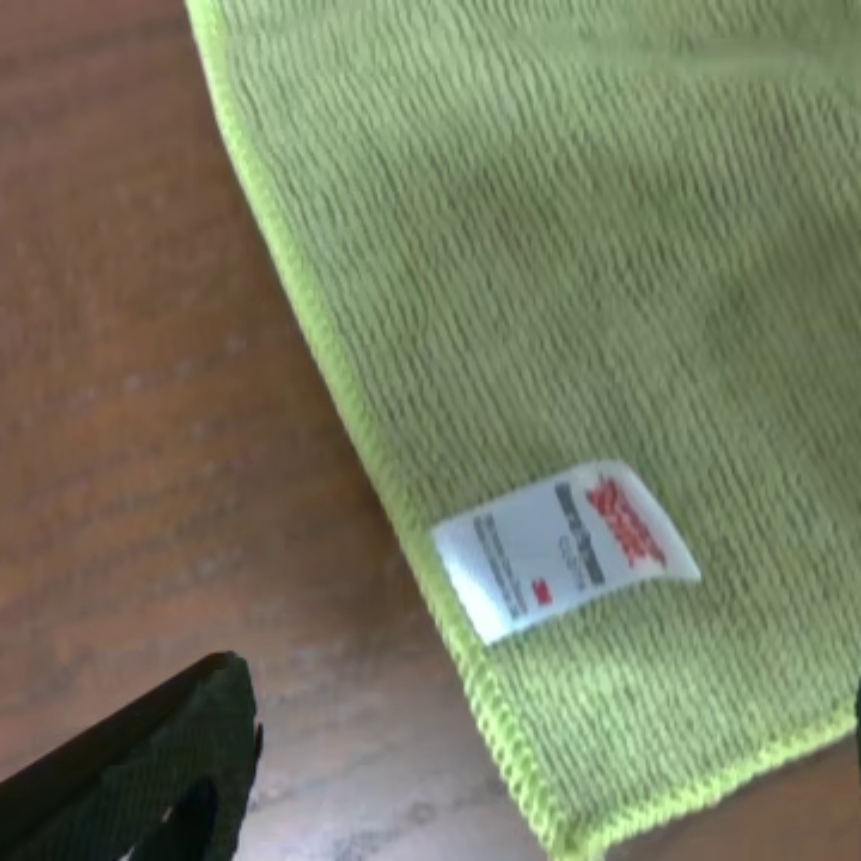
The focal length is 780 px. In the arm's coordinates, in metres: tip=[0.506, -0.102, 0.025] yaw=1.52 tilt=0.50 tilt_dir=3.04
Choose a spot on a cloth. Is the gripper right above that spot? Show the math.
Cloth: at (778, 249)
Going straight down, the gripper lands at: (539, 657)
Error right in the picture ~ 0.040 m
Error up in the picture ~ 0.067 m
Picture right, in the arm's axes = (cos(yaw), sin(yaw)) = (cos(1.52), sin(1.52)) = (0.051, 0.999)
Picture up, in the arm's axes = (-sin(yaw), cos(yaw)) = (-0.999, 0.051)
Move = error right * picture right + error up * picture up = 0.040 * (0.051, 0.999) + 0.067 * (-0.999, 0.051) = (-0.065, 0.043) m
Goal = tip + move = (0.506, -0.102) + (-0.065, 0.043) = (0.441, -0.059) m
Distance to move = sqrt((-0.065)**2 + 0.043**2) = 0.078 m
Lined up (within 0.02 m)? 0.078 >= 0.02, so no
